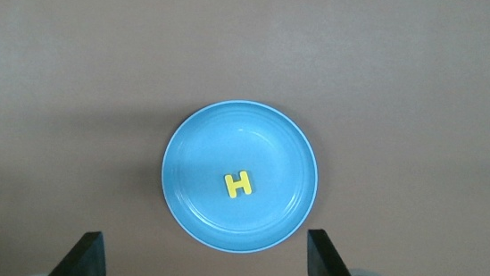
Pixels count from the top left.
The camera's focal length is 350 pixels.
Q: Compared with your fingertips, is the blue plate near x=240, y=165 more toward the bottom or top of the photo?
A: top
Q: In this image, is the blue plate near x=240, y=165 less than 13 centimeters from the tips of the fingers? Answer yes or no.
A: no
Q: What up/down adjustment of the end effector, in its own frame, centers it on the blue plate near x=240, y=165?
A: down by 4.7 centimeters
